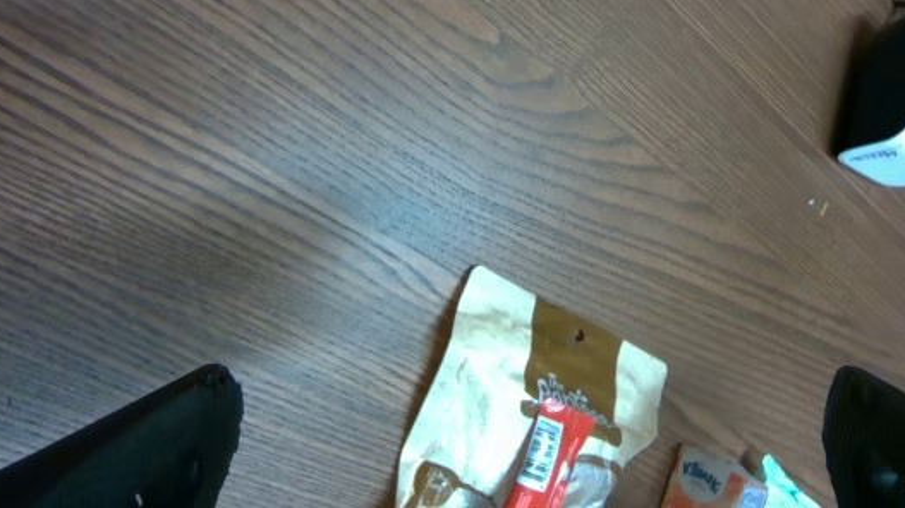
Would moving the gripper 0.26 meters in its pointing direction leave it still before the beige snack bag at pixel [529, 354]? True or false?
False.
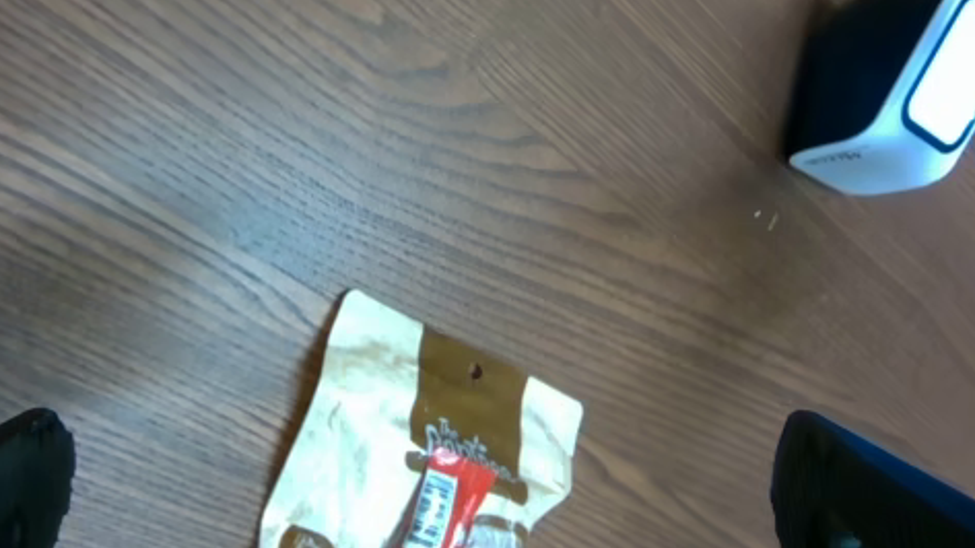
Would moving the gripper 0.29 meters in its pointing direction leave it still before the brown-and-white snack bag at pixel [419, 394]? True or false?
False.
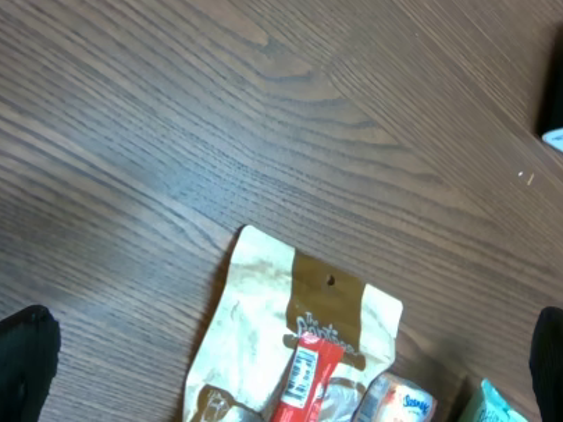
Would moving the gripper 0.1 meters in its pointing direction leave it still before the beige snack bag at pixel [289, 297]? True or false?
True.
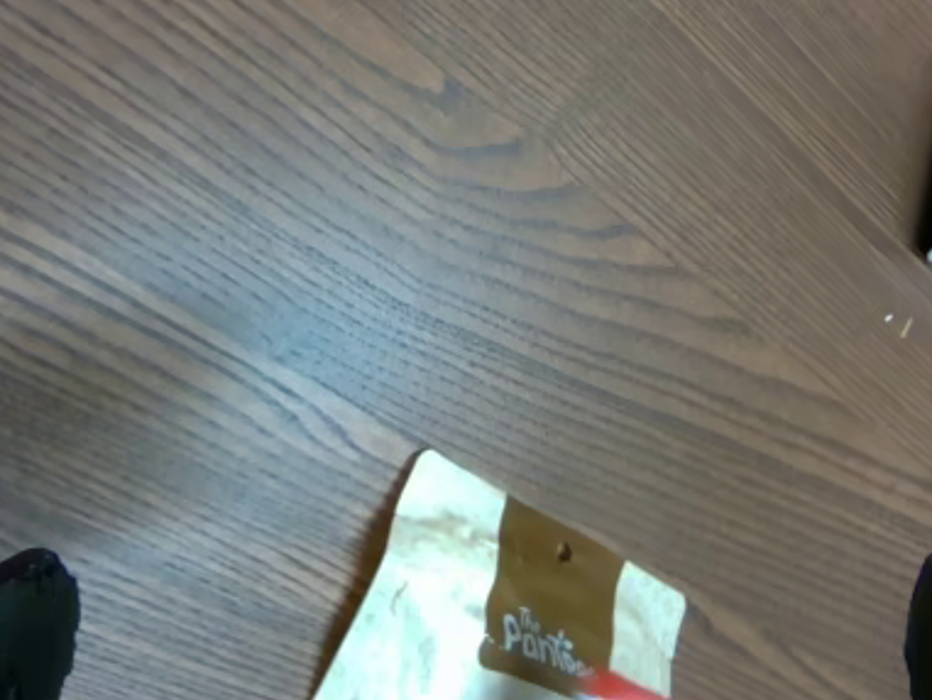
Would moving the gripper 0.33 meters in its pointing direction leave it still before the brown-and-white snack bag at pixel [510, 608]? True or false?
False.
